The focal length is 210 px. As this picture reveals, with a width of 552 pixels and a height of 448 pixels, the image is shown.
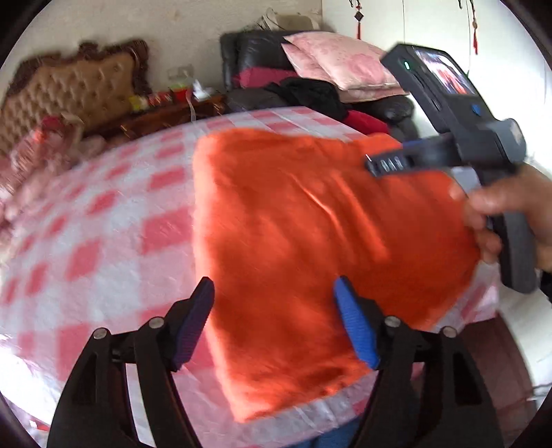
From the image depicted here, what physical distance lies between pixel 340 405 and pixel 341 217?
13.1 cm

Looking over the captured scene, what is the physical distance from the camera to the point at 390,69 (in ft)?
0.376

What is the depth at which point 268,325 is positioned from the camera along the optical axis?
106mm

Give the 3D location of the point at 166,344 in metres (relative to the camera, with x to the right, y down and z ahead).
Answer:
(-0.042, 0.044, 0.065)

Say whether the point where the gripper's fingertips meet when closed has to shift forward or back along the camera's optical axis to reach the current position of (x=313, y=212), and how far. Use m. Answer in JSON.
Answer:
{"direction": "forward", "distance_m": 0.030}

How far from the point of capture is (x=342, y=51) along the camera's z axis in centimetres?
65.3

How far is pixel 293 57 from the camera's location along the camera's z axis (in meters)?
0.842

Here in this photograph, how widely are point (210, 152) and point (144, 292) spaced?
5.67 inches

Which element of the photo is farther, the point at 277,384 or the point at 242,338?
the point at 242,338

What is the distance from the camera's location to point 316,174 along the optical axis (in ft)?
0.625

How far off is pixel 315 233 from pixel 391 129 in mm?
913

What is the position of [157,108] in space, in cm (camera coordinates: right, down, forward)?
(-66.3, -67.0, 93.5)

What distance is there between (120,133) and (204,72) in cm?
69.3

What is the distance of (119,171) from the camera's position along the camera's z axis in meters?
0.312

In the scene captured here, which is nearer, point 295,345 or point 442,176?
point 295,345

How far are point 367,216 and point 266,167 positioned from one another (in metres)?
0.099

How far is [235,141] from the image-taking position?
0.664 feet

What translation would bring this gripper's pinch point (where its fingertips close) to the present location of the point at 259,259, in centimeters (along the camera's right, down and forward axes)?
(-1.0, -1.4, 0.7)

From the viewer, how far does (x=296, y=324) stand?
106 millimetres

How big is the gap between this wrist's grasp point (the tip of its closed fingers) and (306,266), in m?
0.023

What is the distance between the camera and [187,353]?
0.234 feet

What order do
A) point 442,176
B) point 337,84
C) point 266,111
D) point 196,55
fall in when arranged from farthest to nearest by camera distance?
point 196,55 > point 337,84 > point 266,111 > point 442,176

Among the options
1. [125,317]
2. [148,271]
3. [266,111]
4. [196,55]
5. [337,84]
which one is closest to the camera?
[125,317]

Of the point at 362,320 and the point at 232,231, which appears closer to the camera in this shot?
the point at 362,320

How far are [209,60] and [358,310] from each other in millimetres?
1605

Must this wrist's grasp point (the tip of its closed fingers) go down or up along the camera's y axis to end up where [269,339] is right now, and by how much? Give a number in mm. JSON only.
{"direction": "down", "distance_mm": 22}

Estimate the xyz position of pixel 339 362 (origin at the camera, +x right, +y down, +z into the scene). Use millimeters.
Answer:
(32, 66, 86)
